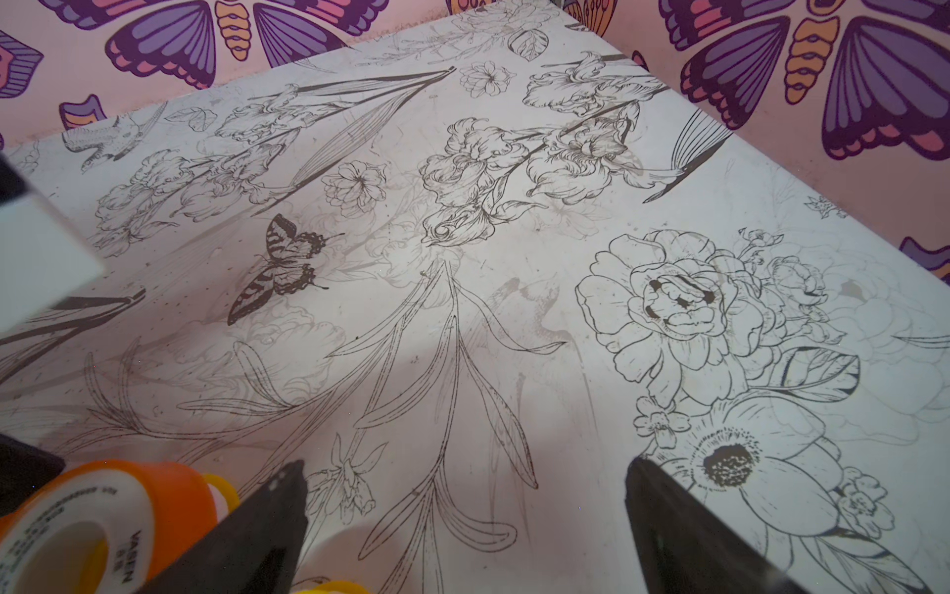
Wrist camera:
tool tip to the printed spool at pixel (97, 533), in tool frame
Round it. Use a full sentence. Your fingertips get to the printed spool at pixel (97, 533) if you move the hand 5 inches left, 2 inches down and 0 inches forward.
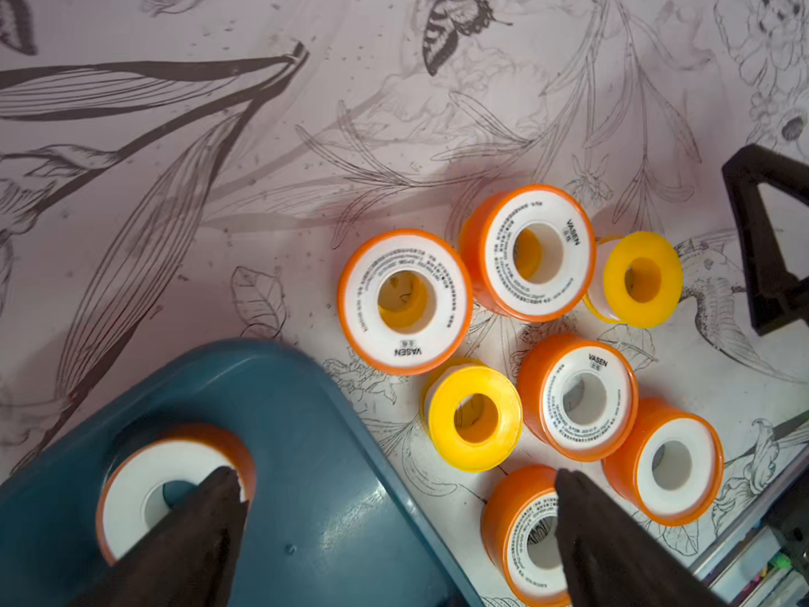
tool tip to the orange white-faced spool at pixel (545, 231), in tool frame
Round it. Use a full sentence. Your fingertips get to the orange white-faced spool at pixel (545, 231) if you move the hand 3 inches right, 0 inches up and 6 inches forward.
